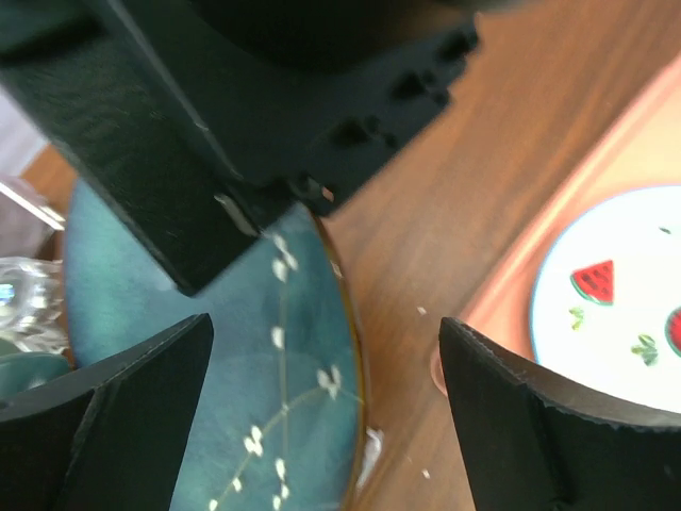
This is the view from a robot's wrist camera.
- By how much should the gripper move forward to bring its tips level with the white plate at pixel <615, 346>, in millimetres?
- That'd be 56 millimetres.
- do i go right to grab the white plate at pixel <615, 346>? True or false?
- true
